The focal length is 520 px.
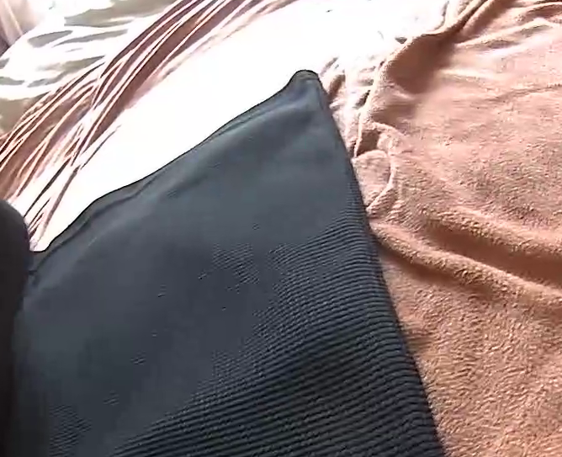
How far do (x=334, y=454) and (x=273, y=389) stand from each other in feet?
0.124

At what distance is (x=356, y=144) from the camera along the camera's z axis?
0.290m

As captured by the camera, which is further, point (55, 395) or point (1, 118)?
point (1, 118)

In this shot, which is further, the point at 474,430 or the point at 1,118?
the point at 1,118

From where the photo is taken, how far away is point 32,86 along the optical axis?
1.037 meters

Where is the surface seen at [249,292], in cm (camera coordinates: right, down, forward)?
(-1.4, 2.8, 22.9)

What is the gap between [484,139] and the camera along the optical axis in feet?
0.827

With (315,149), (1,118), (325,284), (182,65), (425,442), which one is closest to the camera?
(425,442)

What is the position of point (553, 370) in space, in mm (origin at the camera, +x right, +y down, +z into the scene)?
(90, 42, 154)

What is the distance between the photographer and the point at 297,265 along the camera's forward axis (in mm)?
223

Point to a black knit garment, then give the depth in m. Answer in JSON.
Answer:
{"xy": [225, 337], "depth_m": 0.219}

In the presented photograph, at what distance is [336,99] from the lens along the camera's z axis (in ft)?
1.155

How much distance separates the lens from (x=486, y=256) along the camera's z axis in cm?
20.0

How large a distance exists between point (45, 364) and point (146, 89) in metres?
0.484

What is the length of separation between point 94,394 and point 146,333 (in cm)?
4.1

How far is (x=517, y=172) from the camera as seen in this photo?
225 mm

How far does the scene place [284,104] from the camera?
0.363m

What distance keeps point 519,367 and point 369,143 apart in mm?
158
